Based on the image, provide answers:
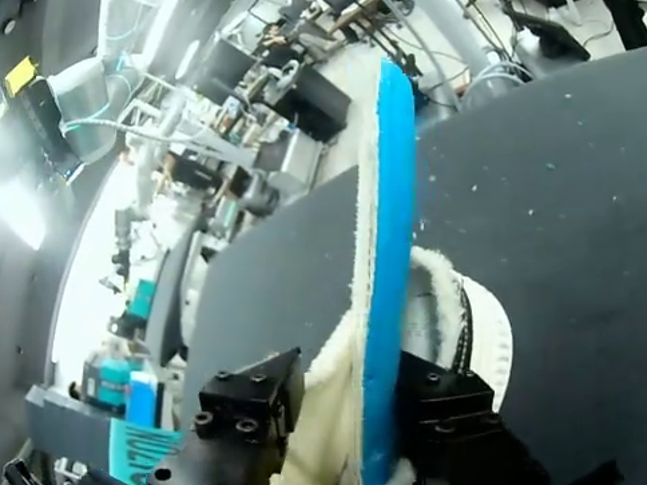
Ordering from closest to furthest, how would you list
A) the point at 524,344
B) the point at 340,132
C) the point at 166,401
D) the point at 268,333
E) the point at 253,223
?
the point at 524,344, the point at 268,333, the point at 166,401, the point at 340,132, the point at 253,223

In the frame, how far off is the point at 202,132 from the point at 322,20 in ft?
10.02

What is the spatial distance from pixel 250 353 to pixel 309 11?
4.61m

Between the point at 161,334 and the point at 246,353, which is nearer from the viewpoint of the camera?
the point at 246,353

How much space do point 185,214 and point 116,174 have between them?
1.98m

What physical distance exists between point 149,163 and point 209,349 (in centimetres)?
112.9

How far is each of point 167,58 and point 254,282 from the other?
19.042 ft

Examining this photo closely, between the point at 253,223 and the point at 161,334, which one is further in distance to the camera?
the point at 253,223

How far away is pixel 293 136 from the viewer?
6.645 feet

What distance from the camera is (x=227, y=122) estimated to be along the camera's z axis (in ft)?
7.39

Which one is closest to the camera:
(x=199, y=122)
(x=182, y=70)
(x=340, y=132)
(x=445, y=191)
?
(x=445, y=191)

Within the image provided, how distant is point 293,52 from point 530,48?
371.8cm

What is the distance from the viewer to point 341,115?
6.951ft

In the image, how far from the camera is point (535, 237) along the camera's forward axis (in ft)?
0.40

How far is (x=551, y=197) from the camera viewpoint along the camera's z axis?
0.387ft

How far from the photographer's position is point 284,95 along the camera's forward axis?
75.61 inches

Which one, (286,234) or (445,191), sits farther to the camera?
(286,234)

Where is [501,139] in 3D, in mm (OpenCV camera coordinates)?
(121, -73, 157)

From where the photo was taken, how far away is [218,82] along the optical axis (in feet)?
6.17

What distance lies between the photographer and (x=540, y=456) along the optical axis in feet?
0.23

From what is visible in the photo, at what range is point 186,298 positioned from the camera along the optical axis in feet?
3.66

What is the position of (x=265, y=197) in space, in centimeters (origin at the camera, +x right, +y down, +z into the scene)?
(-48.4, -37.7, 229.9)

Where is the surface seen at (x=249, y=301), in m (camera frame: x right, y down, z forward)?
(-0.101, 0.078, 0.367)
